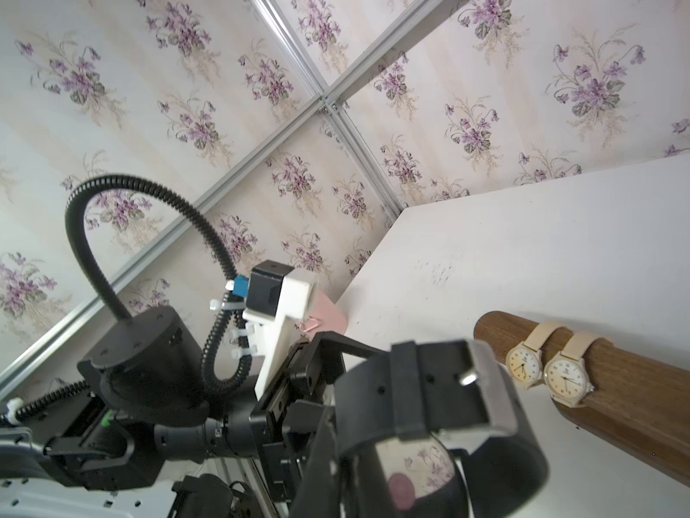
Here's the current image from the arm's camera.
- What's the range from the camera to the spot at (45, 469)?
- 9.3 inches
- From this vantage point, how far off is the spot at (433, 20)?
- 21.6 inches
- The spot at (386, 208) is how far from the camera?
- 37.4 inches
